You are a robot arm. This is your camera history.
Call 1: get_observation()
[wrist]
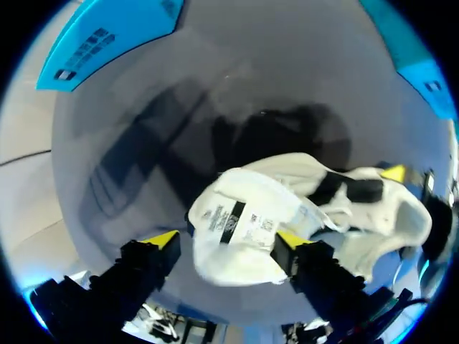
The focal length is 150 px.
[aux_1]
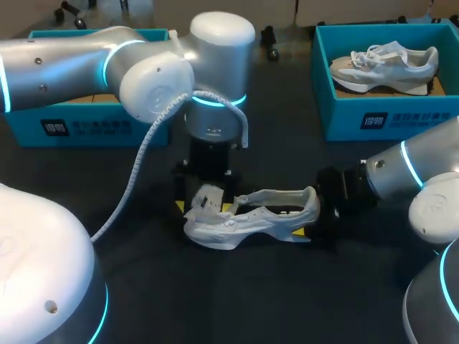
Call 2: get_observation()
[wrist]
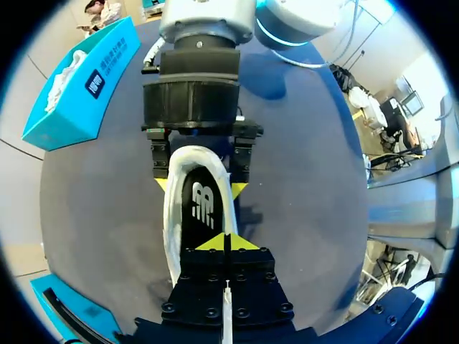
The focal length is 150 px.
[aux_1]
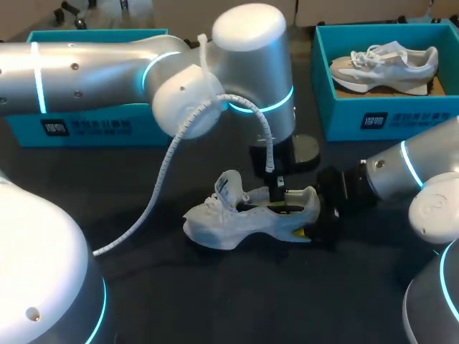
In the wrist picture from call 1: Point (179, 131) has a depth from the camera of 0.174 meters.
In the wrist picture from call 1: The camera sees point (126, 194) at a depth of 0.209 meters.
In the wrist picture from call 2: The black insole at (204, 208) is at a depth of 0.188 meters.
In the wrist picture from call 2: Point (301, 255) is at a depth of 0.225 meters.
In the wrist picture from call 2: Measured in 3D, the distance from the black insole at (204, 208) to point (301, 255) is 0.195 meters.
